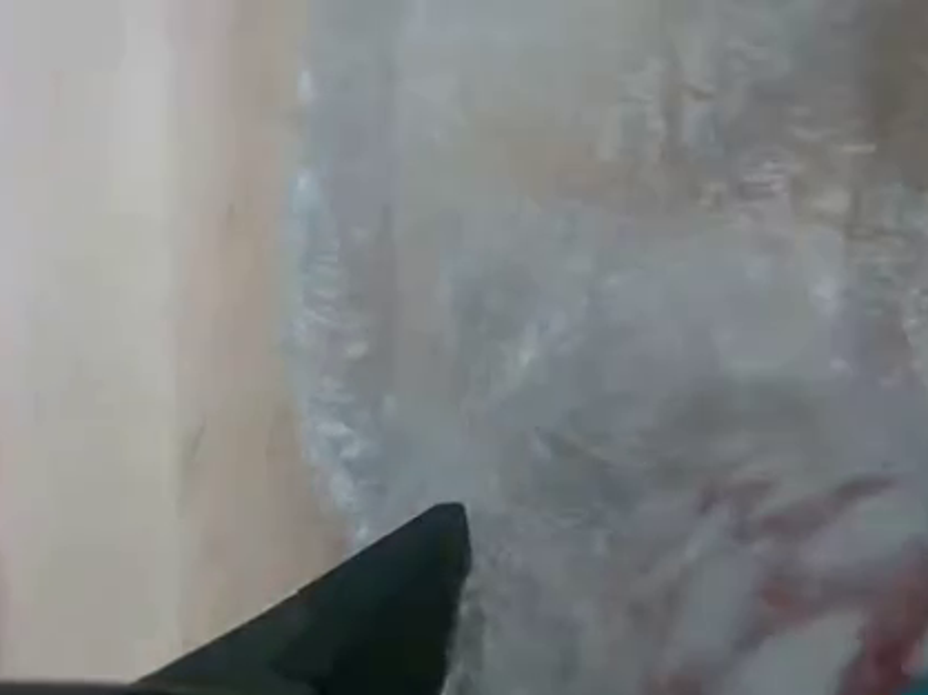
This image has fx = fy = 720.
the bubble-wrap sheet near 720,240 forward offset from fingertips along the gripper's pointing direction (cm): 3
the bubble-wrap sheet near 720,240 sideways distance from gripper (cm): 2 right
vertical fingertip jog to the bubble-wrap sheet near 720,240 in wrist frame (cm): 4 up
